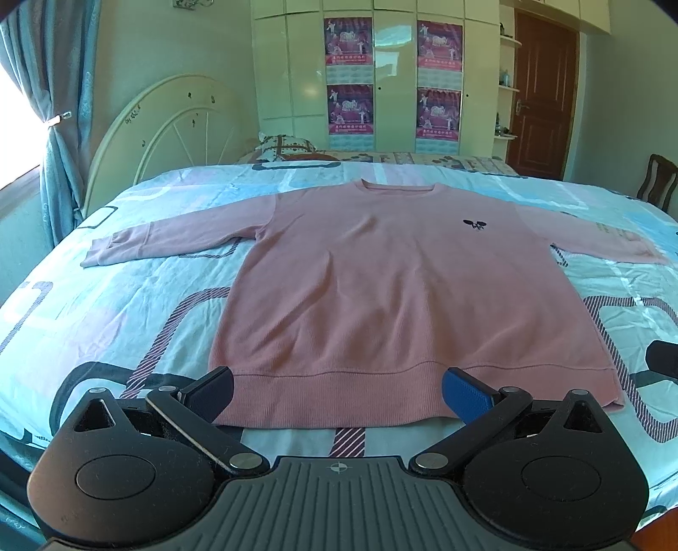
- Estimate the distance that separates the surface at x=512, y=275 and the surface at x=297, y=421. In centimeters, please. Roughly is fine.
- Looks like 34 cm.
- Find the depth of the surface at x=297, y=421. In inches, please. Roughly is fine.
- 10 in from the camera.
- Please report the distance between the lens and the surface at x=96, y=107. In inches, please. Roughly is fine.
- Estimated at 30 in.
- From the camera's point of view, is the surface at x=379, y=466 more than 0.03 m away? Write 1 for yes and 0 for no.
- 1
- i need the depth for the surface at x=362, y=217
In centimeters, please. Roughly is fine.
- 55 cm, roughly.
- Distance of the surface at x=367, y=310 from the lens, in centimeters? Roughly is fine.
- That's 36 cm.
